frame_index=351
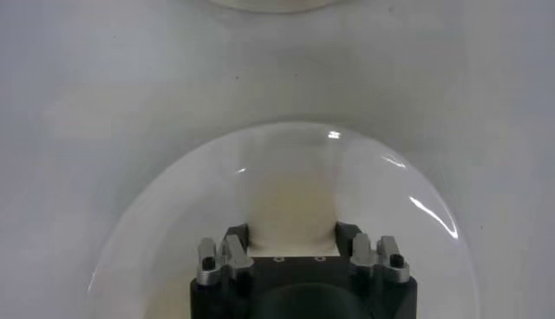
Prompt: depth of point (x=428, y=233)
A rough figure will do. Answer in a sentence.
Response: It's 25 centimeters away.

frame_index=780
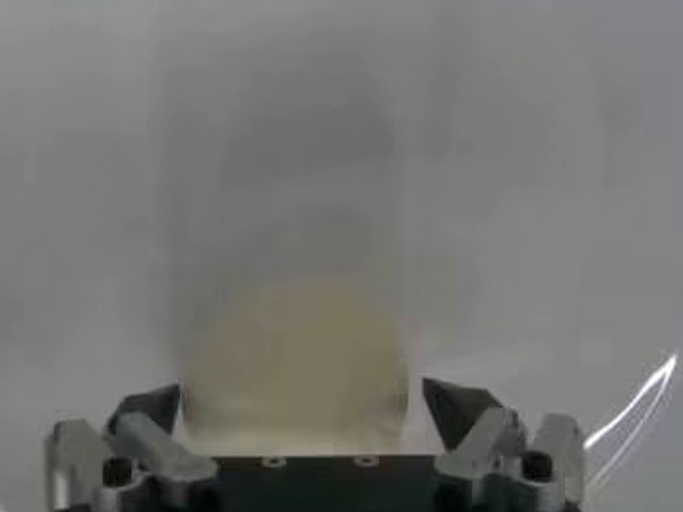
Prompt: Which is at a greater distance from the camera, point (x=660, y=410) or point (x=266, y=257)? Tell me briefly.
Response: Point (x=660, y=410), by depth.

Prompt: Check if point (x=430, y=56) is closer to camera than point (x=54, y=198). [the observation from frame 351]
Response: no

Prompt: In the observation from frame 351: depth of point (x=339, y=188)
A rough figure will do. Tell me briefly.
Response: Estimated at 24 centimeters.

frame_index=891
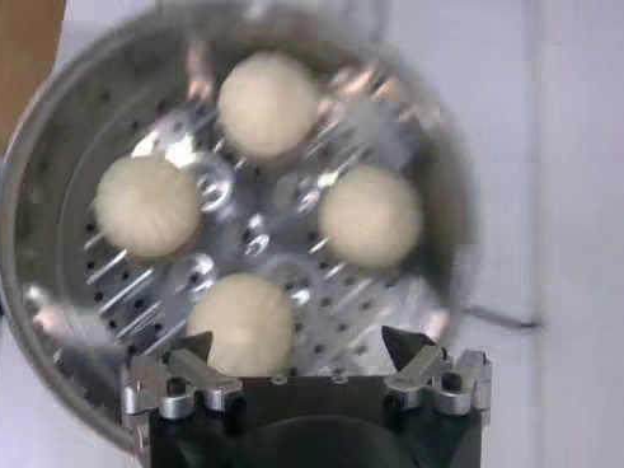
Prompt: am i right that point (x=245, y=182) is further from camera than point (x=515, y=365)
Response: no

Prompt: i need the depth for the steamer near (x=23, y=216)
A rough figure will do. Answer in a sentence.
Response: It's 25 centimeters away.

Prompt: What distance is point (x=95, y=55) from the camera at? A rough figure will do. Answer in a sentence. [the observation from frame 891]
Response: That's 26 centimeters.

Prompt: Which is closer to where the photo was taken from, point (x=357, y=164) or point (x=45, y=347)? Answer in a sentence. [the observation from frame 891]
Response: Point (x=45, y=347) sits closer.

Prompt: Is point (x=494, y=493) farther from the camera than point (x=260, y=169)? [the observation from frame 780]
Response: no

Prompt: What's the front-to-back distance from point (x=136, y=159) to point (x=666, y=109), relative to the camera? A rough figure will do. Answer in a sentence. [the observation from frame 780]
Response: I'd say 4 centimeters.

